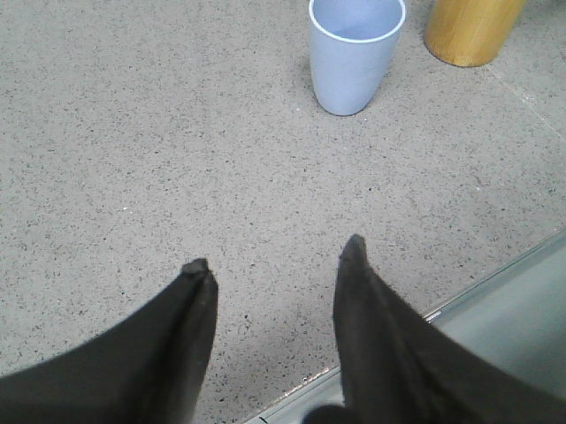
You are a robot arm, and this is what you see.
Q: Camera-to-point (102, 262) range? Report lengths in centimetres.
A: 36.2
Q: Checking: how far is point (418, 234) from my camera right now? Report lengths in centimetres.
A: 37.0
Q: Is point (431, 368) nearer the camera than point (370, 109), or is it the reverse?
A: point (431, 368)
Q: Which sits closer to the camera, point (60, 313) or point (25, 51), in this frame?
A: point (60, 313)
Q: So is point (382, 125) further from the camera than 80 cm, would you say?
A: no
